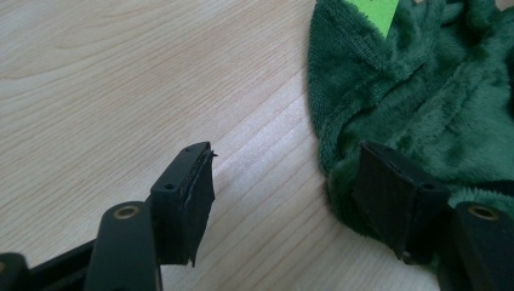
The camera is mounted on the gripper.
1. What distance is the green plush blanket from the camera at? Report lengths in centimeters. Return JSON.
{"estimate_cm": 13.6}
